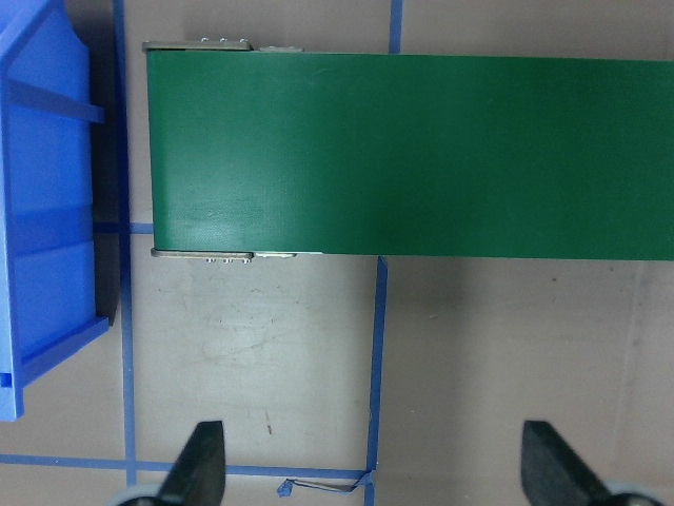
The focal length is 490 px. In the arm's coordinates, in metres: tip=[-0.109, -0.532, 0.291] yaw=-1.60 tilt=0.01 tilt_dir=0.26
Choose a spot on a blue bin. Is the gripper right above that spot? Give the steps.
Blue bin: pixel (47, 306)
Going straight down, the gripper lands at: (356, 281)
Offset right in the picture ~ -0.241 m
Offset up in the picture ~ -0.001 m
Picture right, in the arm's axes = (cos(yaw), sin(yaw)) = (cos(-1.60), sin(-1.60)) = (-0.029, -1.000)
Picture up, in the arm's axes = (-sin(yaw), cos(yaw)) = (1.000, -0.029)
Move = offset right * picture right + offset up * picture up = -0.241 * (-0.029, -1.000) + (-0.001) * (1.000, -0.029) = (0.006, 0.241) m
Target = tip + move = (-0.109, -0.532) + (0.006, 0.241) = (-0.103, -0.291) m
Distance to move = sqrt(0.006**2 + 0.241**2) = 0.241 m
Lined up (within 0.02 m)? 0.241 >= 0.02, so no
